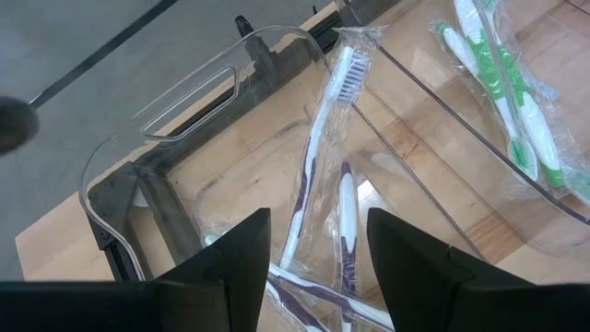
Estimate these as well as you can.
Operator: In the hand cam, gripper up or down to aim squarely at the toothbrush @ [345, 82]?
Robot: up
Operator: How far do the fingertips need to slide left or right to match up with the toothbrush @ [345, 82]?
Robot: right by 0.6 inches
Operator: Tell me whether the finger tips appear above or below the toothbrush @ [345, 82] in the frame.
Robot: below
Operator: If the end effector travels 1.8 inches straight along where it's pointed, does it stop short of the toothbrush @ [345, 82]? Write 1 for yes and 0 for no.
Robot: 1
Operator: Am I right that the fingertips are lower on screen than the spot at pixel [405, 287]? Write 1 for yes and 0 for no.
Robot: 0
